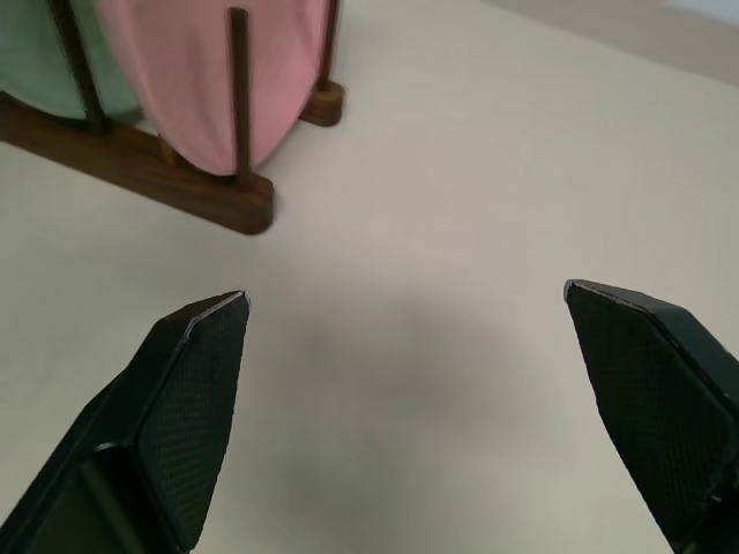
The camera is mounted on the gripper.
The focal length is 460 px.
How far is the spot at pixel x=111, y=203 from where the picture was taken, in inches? About 8.6 in from the camera.
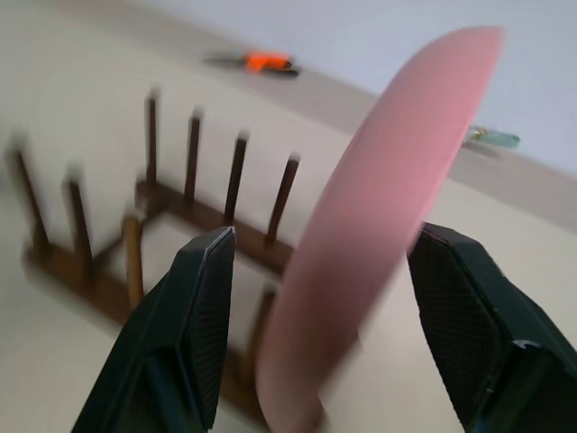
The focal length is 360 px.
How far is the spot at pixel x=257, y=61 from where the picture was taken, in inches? About 23.2 in from the camera.
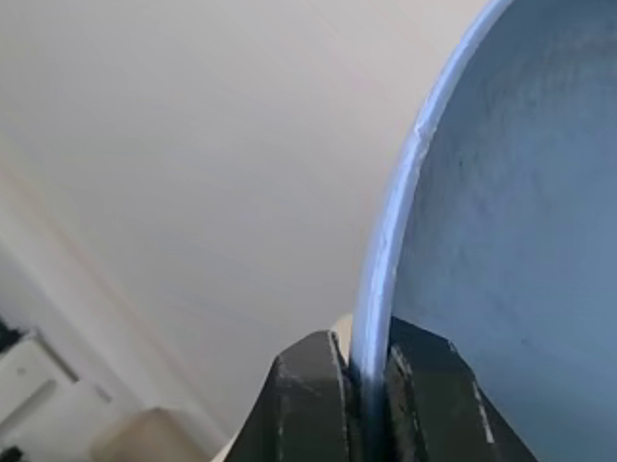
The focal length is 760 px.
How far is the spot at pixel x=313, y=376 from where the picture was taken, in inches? About 3.0 in from the camera.
